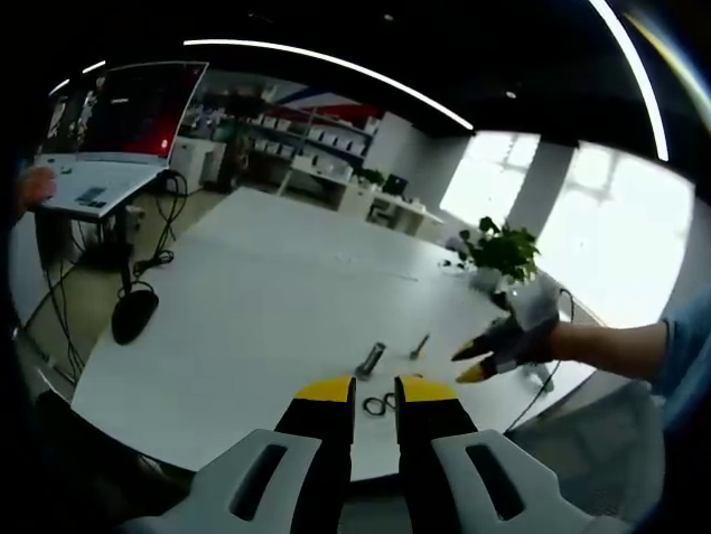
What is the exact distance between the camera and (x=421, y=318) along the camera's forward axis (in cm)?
58.1

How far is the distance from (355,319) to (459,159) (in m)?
4.903

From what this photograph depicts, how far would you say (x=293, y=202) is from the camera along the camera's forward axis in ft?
3.806

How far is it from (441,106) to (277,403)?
216.17 inches

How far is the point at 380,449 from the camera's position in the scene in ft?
0.781

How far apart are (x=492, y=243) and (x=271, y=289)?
959 mm

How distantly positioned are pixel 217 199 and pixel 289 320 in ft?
12.361

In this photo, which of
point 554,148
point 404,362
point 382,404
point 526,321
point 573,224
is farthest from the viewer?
point 554,148

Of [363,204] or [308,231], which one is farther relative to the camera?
[363,204]

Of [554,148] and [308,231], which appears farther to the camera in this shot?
[554,148]

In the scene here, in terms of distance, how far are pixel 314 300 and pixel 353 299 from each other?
0.103 metres

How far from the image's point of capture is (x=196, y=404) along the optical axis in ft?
0.662

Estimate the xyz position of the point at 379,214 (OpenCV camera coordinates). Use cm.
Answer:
(44.4, -100.8, 445.1)

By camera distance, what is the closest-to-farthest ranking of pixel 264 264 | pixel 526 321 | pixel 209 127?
pixel 526 321 < pixel 264 264 < pixel 209 127

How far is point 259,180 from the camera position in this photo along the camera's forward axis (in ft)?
16.323

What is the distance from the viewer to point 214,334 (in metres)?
0.310

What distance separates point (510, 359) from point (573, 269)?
2.637 meters

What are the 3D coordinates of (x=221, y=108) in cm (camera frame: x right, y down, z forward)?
(-297.1, -341.6, 364.7)

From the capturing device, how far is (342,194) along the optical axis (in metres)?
3.379

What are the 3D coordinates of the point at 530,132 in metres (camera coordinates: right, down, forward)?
(2.700, -2.166, 2.527)

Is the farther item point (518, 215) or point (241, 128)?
point (241, 128)

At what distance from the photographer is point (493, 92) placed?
2614mm

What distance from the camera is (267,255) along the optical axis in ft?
1.920
